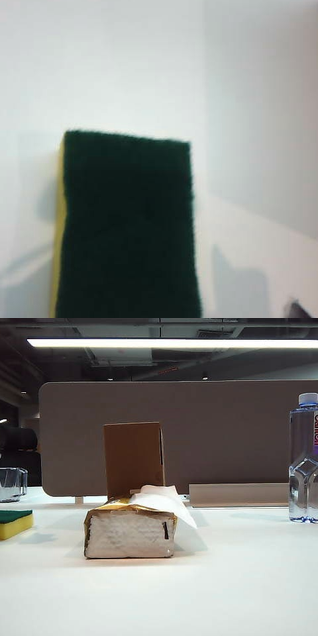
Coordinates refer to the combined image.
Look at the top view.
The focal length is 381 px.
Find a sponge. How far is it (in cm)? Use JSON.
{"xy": [128, 244], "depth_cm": 18.6}
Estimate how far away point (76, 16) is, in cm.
25.0
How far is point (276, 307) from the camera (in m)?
0.24
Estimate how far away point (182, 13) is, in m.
0.28
